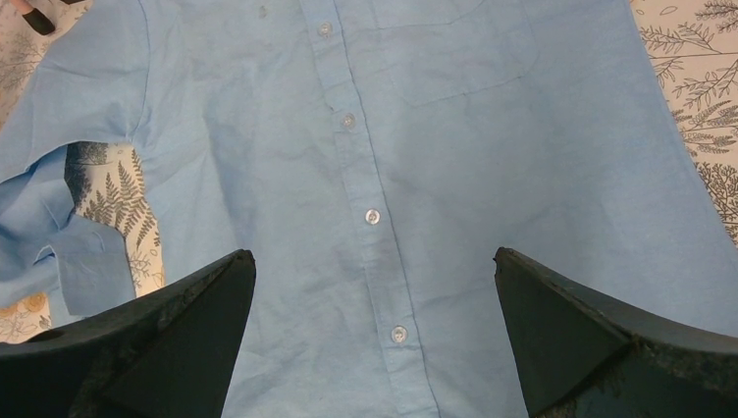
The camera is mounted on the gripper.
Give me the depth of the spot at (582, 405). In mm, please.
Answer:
87 mm
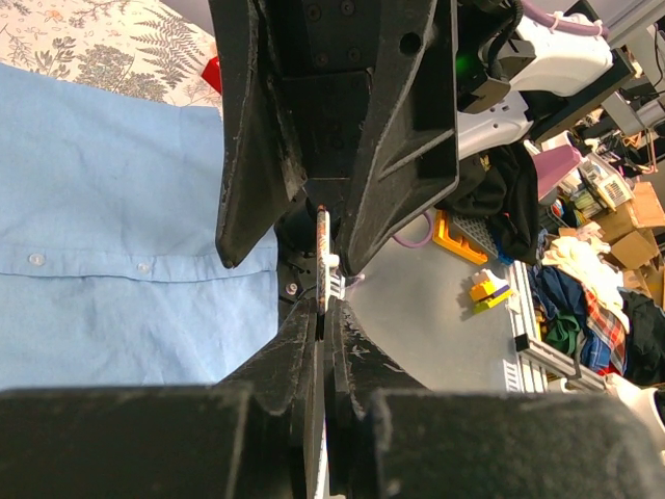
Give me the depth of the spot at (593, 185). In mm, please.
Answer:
2985 mm
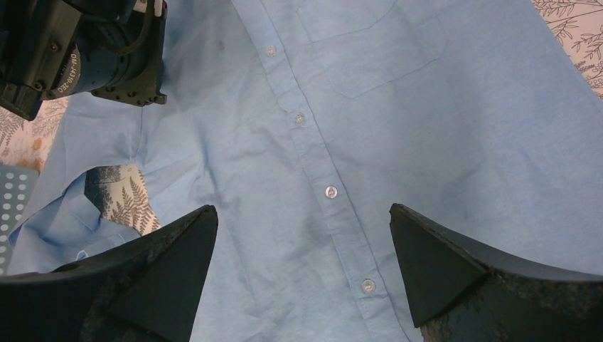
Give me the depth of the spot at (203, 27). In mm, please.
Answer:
391 mm
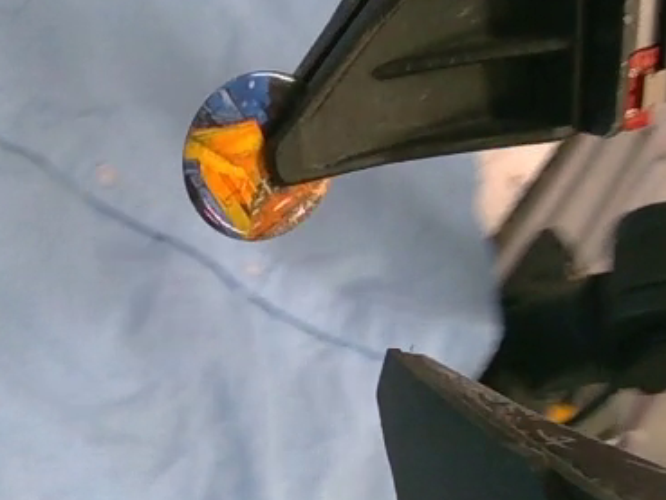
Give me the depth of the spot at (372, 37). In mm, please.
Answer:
197 mm
